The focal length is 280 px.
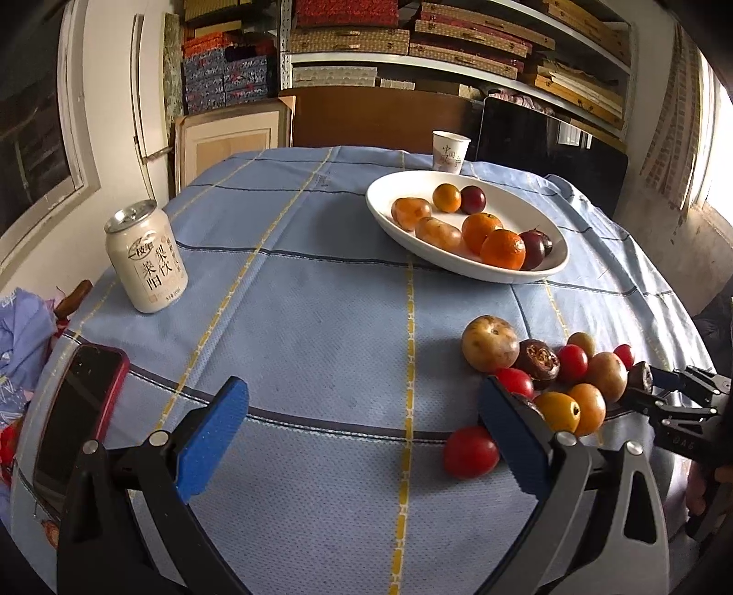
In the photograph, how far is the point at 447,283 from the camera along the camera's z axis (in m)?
0.255

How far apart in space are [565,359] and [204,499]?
10.33 inches

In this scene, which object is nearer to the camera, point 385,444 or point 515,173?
point 385,444

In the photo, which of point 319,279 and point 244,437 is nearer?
point 244,437

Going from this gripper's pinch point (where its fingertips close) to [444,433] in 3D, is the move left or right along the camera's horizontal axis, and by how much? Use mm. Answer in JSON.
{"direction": "right", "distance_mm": 51}

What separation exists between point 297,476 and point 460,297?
0.194 m

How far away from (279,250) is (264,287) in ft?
0.191

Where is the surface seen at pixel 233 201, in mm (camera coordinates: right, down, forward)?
(-189, -148, 364)

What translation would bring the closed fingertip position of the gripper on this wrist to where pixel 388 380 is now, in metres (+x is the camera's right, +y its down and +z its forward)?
(0.018, 0.017, 0.051)

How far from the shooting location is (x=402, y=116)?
1.071m

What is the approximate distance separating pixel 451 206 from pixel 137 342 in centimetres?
38.0

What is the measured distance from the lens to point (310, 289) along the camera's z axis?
0.791ft

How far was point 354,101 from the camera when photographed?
1.039m

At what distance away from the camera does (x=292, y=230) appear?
30.8 centimetres

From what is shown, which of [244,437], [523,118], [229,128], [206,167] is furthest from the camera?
[206,167]

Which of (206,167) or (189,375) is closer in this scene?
(189,375)

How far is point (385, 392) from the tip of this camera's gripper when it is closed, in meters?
0.053

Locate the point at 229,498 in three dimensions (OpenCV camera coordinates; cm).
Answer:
(-7.4, 11.0, 11.6)

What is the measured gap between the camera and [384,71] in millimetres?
1007

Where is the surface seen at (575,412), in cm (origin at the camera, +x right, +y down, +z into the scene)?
(13.1, 6.8, 12.7)

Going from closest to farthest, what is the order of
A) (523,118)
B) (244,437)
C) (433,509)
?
1. (433,509)
2. (244,437)
3. (523,118)

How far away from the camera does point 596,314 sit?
239 mm

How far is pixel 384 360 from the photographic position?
19.3cm

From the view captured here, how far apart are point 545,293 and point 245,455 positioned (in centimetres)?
30.7

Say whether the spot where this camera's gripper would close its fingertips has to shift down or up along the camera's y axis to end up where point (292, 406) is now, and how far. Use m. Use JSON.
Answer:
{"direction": "down", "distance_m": 0.031}

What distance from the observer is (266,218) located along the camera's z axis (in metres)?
0.328

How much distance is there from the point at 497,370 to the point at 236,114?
1.449m
